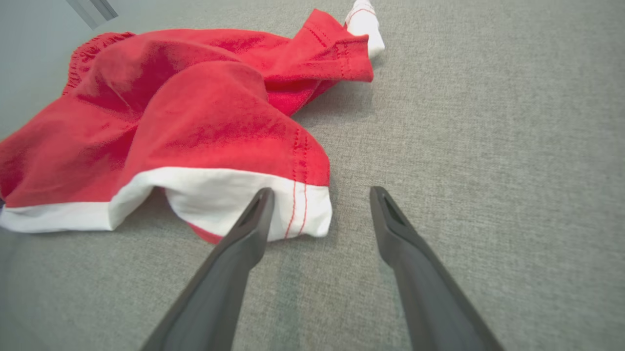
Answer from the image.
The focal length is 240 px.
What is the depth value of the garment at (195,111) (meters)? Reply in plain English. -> The camera is separated from the garment at (195,111) by 0.10 meters.
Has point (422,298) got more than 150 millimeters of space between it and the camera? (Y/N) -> N
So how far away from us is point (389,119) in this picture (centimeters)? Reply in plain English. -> Looking through the camera, point (389,119) is about 14 centimeters away.
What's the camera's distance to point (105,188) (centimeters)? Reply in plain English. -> Seen from the camera, point (105,188) lies at a depth of 15 centimeters.
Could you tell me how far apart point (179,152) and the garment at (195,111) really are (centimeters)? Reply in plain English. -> Measured point to point, point (179,152) and the garment at (195,111) are 2 centimeters apart.
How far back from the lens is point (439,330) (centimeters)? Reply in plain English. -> From where the picture was taken, point (439,330) is about 6 centimeters away.
